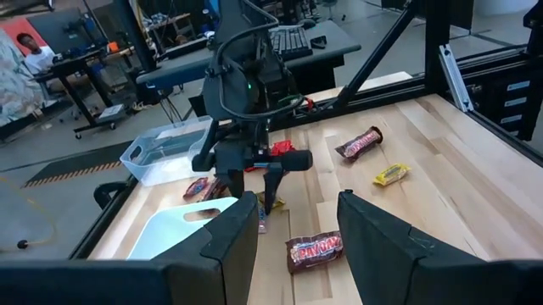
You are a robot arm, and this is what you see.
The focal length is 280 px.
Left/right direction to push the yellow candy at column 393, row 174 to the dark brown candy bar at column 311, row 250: left.
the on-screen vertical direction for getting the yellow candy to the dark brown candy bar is down
